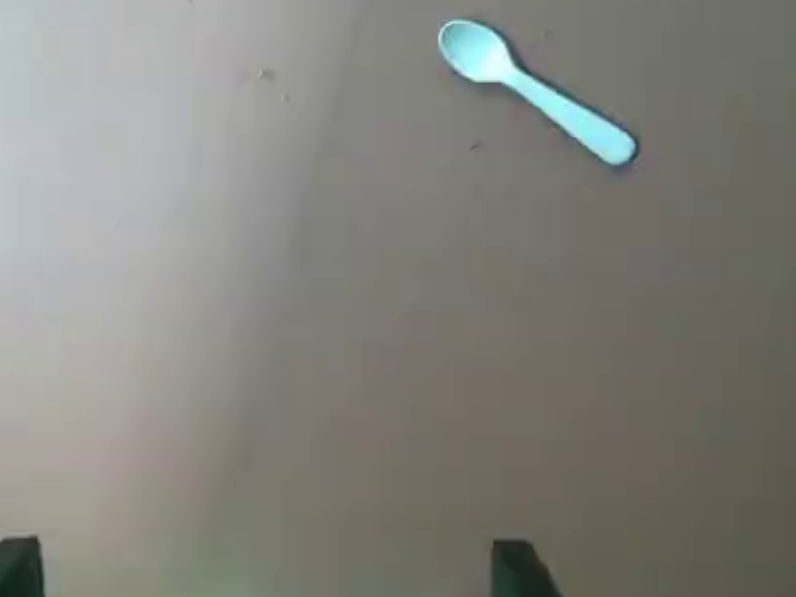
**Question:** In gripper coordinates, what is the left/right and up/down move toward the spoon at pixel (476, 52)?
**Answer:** right by 11.6 cm, up by 16.8 cm

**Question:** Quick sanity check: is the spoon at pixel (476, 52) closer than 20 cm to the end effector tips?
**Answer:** no

